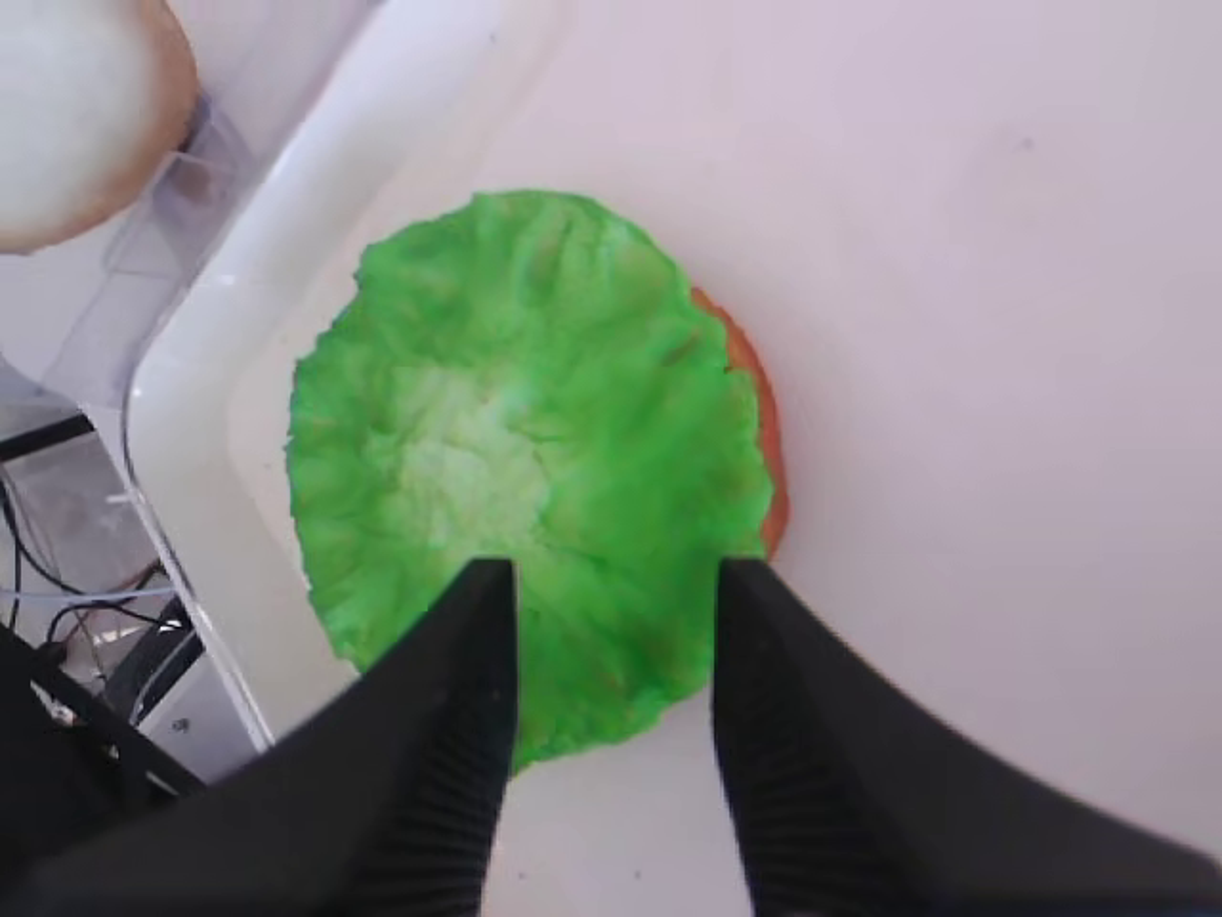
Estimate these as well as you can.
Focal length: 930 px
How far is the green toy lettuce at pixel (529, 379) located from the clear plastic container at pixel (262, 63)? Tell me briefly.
approx 17.4 centimeters
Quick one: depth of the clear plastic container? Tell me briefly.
26.9 centimeters or so.
